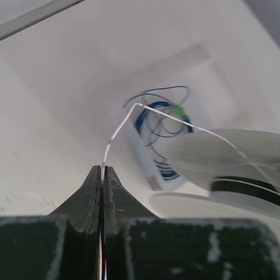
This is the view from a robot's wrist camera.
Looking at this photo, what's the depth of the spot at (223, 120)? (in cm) From the lens, the spot at (223, 120) is about 56 cm away.
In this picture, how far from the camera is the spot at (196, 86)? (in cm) Along the camera's viewing axis, the spot at (196, 86) is 55 cm out.
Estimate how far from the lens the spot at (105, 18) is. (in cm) In camera coordinates, the spot at (105, 18) has a depth of 50 cm.
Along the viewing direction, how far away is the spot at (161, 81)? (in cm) The camera is separated from the spot at (161, 81) by 52 cm.
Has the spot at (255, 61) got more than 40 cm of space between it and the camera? Yep.
